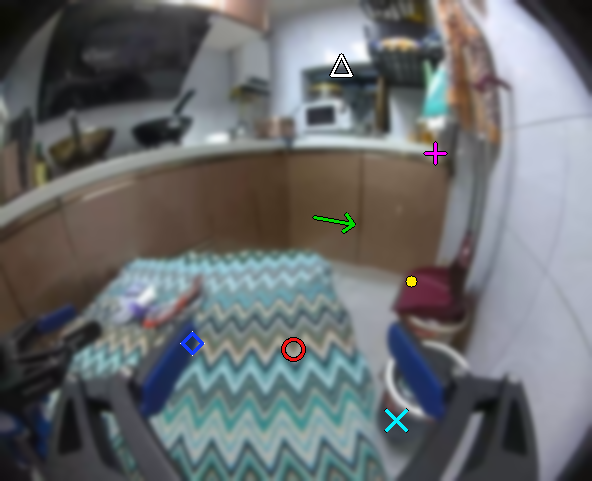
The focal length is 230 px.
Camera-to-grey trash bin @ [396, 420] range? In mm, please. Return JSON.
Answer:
{"result_mm": 463}
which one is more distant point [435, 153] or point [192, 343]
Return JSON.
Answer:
{"result": "point [435, 153]"}
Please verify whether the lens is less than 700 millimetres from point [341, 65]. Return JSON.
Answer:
{"result": false}
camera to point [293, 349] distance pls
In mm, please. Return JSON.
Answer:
{"result_mm": 332}
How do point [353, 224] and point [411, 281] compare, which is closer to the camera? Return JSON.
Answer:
{"result": "point [411, 281]"}
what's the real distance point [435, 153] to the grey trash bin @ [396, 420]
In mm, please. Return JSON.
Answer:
{"result_mm": 1081}
